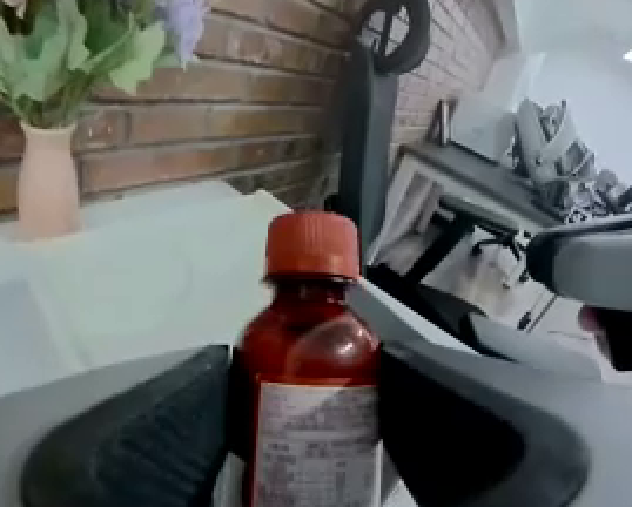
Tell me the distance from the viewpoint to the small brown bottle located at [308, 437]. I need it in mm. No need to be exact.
Roughly 89 millimetres from the viewpoint.

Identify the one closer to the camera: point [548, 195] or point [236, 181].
Closer: point [236, 181]

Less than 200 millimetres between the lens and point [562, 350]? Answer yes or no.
No.

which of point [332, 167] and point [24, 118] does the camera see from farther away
That's point [332, 167].

